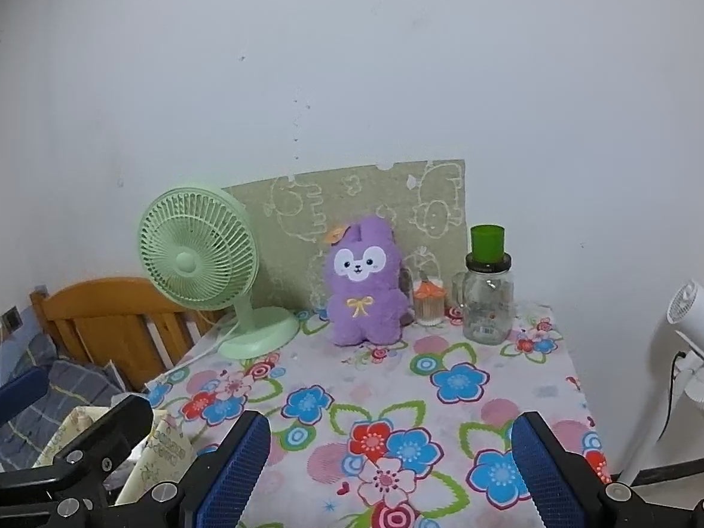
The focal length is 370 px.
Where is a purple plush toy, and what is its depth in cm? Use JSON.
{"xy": [363, 292], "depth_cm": 60.1}
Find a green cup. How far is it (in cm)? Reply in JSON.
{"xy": [487, 243], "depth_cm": 51.8}
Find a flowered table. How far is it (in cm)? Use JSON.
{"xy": [393, 448], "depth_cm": 42.3}
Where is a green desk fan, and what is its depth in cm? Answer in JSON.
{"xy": [202, 275], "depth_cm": 50.5}
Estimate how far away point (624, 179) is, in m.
0.54
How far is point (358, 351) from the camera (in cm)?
61.5
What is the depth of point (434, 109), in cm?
54.6
